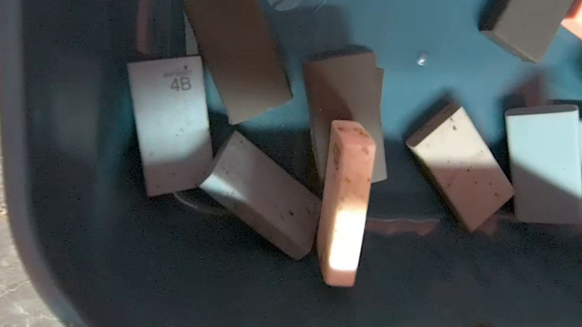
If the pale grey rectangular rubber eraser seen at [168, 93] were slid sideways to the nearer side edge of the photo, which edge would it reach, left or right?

Left.

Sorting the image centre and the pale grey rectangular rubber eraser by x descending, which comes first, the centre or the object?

The centre.

